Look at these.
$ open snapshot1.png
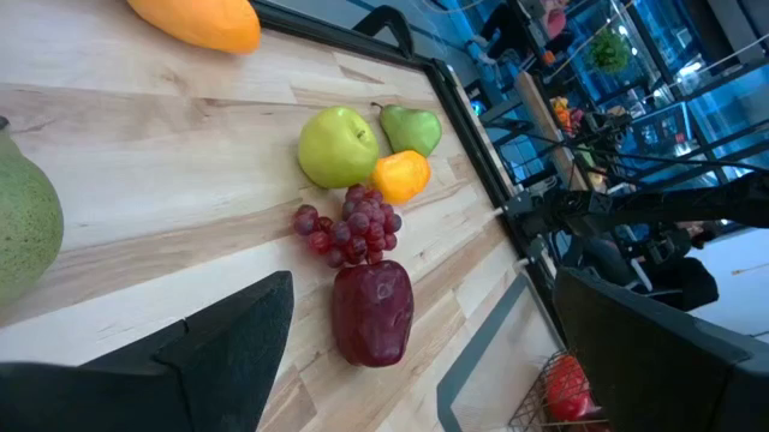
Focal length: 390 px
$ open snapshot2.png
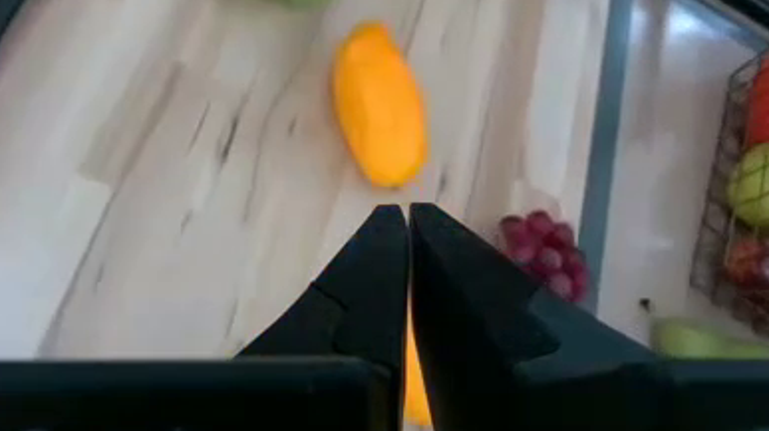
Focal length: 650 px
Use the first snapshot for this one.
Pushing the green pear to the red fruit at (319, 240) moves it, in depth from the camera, closer
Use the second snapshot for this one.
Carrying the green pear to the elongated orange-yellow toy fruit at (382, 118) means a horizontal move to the left in the frame.
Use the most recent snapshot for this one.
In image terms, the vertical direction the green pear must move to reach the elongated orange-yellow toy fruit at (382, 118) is up.
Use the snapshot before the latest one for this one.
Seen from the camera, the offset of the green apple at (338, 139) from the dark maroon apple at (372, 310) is 0.03 meters left, 0.14 meters up and 0.06 meters forward.
